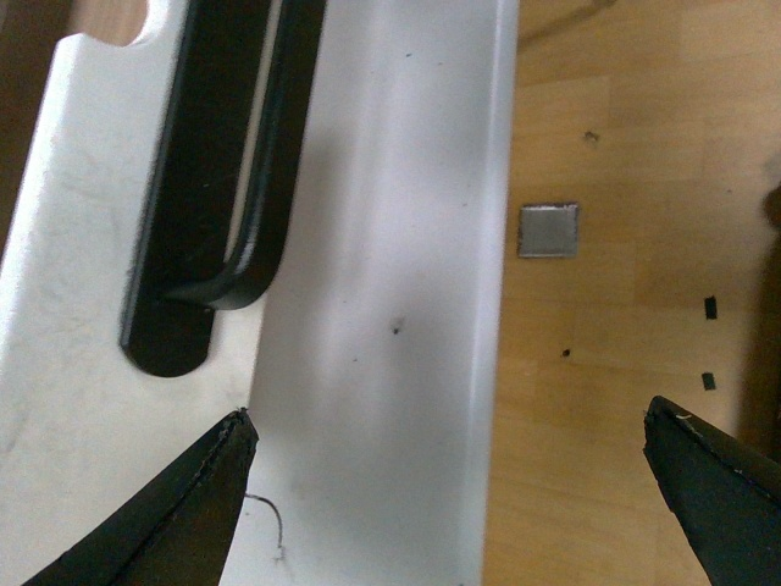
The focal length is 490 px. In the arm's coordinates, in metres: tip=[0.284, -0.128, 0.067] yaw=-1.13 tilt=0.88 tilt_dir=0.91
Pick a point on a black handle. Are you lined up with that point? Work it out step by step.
Black handle: at (209, 208)
Spot straight below the gripper: (558, 413)
Gap right in the picture ≈ -0.072 m
Gap up in the picture ≈ 0.057 m
Picture right, in the arm's axes = (cos(yaw), sin(yaw)) = (cos(-1.13), sin(-1.13)) = (0.427, -0.904)
Picture up, in the arm's axes = (-sin(yaw), cos(yaw)) = (0.904, 0.427)
Move = gap right × picture right + gap up × picture up = -0.072 × (0.427, -0.904) + 0.057 × (0.904, 0.427) = (0.021, 0.089) m
Target = tip + move = (0.284, -0.128) + (0.021, 0.089) = (0.305, -0.039) m
Distance to move = √(0.021² + 0.089²) = 0.091 m
Lined up (within 0.02 m)? 0.091 ≥ 0.02, so no
